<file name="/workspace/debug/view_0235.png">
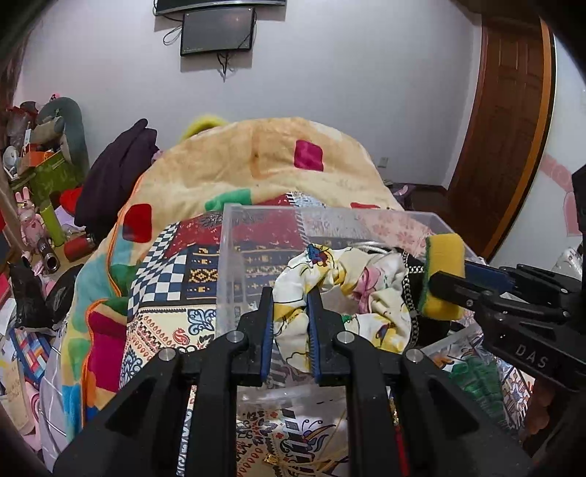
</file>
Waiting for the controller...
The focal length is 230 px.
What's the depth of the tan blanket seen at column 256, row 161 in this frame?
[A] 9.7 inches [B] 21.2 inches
B

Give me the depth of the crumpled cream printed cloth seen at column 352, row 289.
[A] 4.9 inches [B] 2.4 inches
A

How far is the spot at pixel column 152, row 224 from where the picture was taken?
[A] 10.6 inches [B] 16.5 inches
B

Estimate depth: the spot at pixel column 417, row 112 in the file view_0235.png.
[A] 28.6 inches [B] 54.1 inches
B

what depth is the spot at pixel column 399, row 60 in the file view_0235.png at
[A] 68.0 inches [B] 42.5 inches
B

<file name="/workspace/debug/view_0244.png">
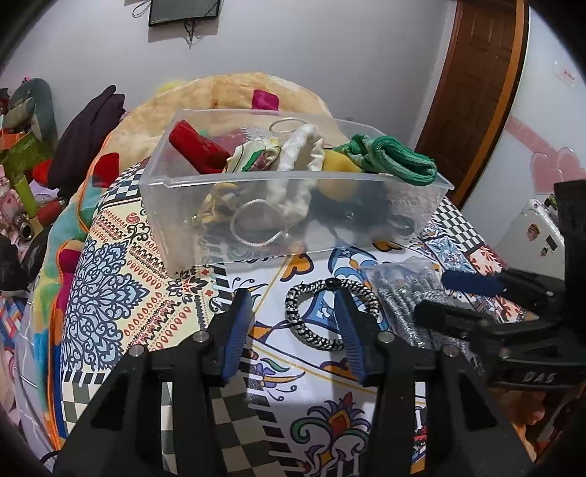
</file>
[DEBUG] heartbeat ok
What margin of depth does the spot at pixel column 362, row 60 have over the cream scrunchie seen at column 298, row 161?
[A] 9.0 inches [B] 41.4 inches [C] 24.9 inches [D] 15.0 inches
B

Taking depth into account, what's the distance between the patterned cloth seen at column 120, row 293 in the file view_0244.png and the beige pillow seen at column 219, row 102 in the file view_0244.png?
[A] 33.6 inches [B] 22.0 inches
B

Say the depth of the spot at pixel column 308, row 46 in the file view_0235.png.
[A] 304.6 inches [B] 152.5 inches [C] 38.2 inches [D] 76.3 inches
C

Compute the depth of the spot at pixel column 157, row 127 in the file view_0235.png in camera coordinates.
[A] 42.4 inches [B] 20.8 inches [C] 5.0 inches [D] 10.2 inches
A

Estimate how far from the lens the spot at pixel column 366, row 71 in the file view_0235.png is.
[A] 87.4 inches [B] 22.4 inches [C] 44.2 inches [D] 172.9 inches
C

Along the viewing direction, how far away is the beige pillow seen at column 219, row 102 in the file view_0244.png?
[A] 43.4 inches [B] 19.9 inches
B

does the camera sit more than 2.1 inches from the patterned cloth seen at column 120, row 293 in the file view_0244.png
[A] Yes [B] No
A

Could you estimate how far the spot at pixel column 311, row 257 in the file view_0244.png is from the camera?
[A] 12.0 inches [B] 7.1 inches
B

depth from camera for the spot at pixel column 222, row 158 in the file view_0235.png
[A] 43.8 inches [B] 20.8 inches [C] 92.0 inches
B

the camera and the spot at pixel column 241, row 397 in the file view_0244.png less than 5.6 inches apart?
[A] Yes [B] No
A

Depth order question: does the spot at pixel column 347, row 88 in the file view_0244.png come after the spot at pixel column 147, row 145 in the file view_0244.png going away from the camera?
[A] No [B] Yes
B

